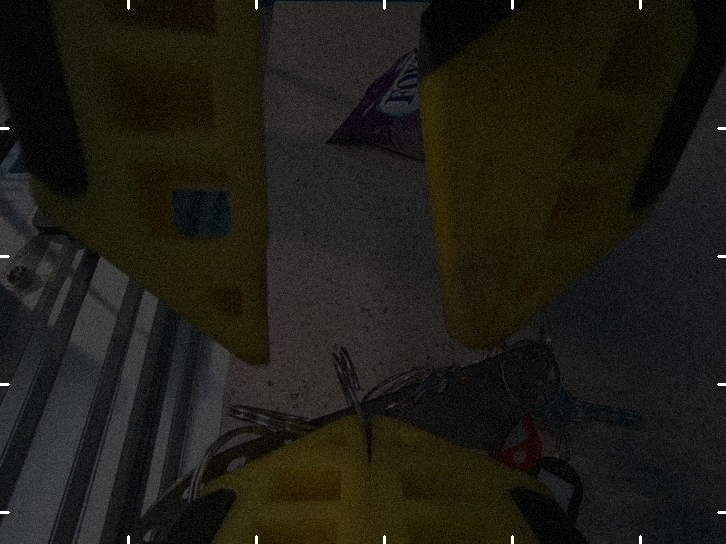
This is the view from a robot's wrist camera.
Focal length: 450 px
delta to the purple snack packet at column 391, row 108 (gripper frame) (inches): right by 0.6, then up by 1.6, then forward by 10.3
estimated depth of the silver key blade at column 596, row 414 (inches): 7.9
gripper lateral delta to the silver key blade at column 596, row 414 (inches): right by 4.1
